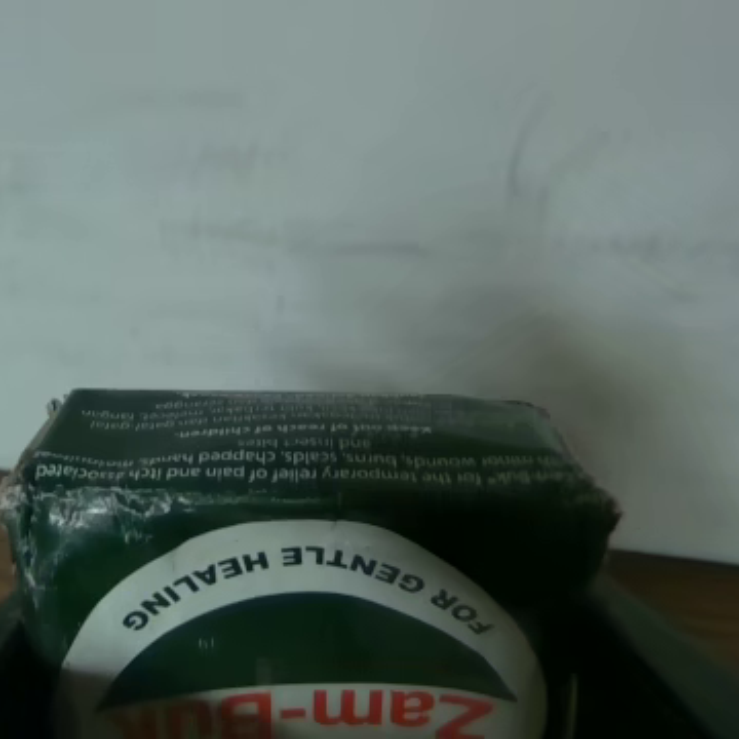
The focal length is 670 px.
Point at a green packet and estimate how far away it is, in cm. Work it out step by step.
Location: (302, 555)
Edges: (15, 564), (600, 564)
Span in pixels = 600 − 15 = 585 px
True span ≈ 6.0 cm
Depth = focal length × true span ÷ span in pixels = 670 × 6.0 ÷ 585 = 6.9 cm
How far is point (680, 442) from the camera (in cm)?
20.1
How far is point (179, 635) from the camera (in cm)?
6.8
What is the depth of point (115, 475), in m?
0.07
